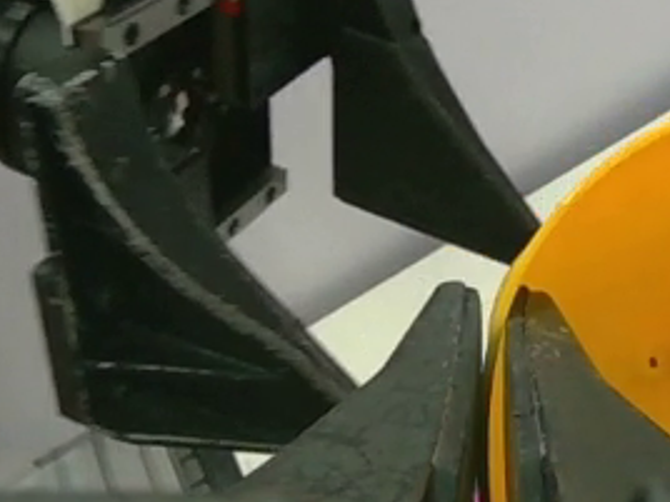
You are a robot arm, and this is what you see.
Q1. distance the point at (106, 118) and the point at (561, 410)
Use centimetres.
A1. Somewhere around 16.5 cm.

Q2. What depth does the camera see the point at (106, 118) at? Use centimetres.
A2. About 24.1 cm from the camera.

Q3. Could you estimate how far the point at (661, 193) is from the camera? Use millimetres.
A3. 139 mm from the camera.

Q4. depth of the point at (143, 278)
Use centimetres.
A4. 25.8 cm or so.

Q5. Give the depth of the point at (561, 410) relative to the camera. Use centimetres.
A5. About 9.7 cm.

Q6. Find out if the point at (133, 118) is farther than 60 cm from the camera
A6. No.

